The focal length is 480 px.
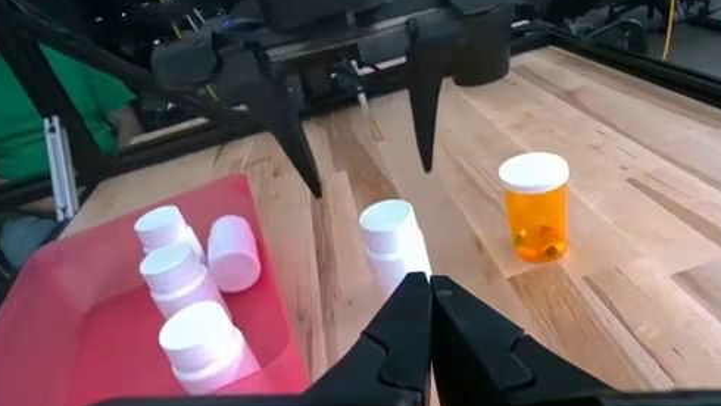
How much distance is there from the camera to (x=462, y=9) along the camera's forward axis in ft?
0.74

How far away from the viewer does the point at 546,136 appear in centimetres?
48.4

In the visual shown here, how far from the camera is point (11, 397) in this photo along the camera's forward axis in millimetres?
312

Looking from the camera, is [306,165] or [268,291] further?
[268,291]

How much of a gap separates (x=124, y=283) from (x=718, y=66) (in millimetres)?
3244

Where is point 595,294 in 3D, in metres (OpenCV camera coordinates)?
(0.148, 0.058, 0.288)

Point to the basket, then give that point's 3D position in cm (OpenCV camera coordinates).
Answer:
(72,371), at (-21.7, 12.8, 37.0)

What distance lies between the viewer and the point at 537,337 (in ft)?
0.90

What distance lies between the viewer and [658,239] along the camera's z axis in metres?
0.31

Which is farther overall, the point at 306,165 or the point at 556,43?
the point at 556,43

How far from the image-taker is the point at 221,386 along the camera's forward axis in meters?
0.26

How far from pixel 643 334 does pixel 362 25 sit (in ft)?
0.74

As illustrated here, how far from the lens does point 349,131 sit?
64.8cm

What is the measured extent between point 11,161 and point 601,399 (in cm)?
163.9

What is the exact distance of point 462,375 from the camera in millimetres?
73

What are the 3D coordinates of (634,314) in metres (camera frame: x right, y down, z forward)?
(0.161, 0.065, 0.267)

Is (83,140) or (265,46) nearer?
(265,46)

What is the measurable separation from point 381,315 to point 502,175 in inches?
9.98
